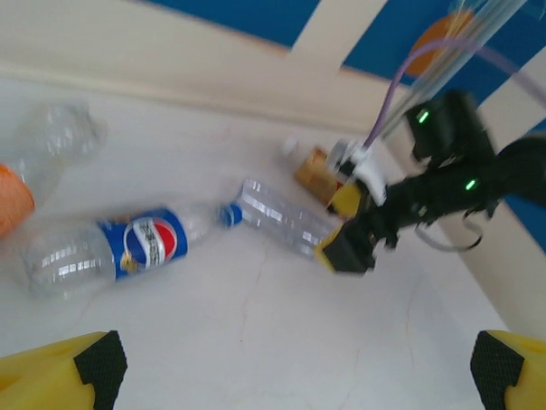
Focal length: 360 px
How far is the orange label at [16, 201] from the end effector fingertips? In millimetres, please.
approx 313 millimetres
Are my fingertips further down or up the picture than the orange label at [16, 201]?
down
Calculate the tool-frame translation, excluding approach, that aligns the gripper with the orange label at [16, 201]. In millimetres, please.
left 234 millimetres / down 45 millimetres
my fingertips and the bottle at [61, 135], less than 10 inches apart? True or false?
false
